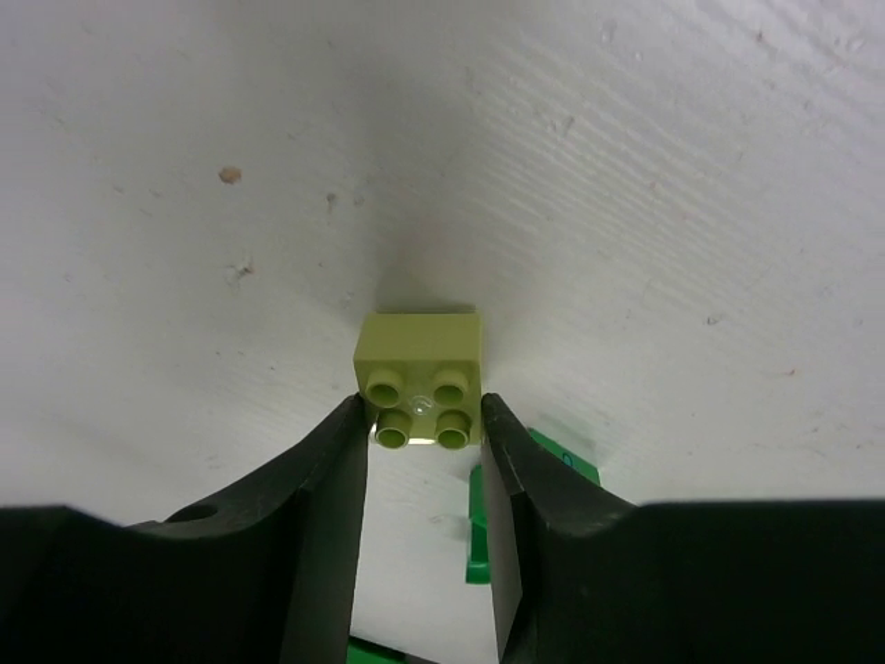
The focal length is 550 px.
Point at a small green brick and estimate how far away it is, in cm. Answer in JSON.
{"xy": [416, 360], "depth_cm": 13.2}
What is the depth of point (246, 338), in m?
0.161
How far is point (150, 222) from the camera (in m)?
0.138
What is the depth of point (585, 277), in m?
0.141
